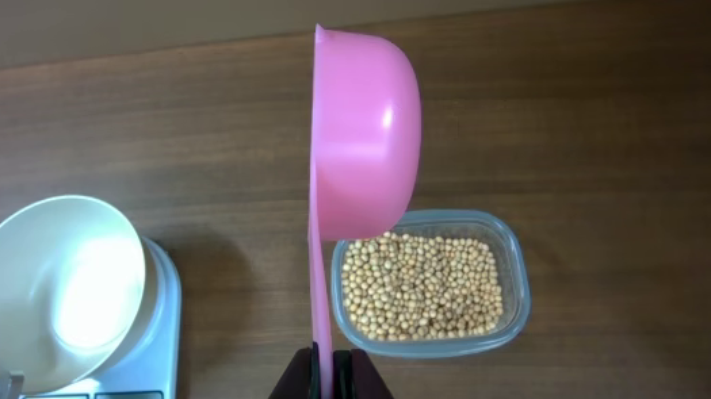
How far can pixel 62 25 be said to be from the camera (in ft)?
1.708

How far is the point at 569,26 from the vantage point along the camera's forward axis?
1.803ft

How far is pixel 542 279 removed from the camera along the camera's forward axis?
434 millimetres

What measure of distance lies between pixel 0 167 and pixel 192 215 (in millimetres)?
268

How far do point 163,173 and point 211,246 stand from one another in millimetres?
114

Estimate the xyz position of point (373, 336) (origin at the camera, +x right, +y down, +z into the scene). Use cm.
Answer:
(1.4, 11.1, 35.4)

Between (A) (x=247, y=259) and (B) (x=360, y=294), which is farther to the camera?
(A) (x=247, y=259)

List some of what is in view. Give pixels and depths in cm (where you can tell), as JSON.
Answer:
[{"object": "tan beans", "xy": [421, 286], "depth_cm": 38.9}, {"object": "pink scoop", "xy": [364, 116]}]

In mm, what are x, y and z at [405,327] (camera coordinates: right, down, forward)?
(41, 108, 366)

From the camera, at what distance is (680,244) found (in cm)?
44.2

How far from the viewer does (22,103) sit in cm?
55.3

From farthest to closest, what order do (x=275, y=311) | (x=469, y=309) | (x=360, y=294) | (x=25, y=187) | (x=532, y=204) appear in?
(x=25, y=187) > (x=532, y=204) > (x=275, y=311) > (x=469, y=309) > (x=360, y=294)

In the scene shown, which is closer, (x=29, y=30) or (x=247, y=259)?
(x=247, y=259)

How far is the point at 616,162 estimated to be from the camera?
1.569ft

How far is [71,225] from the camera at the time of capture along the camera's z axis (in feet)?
1.307

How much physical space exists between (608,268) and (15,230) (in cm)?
55.8

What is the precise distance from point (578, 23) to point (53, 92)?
2.207 ft

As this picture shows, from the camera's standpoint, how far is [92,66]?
0.569m
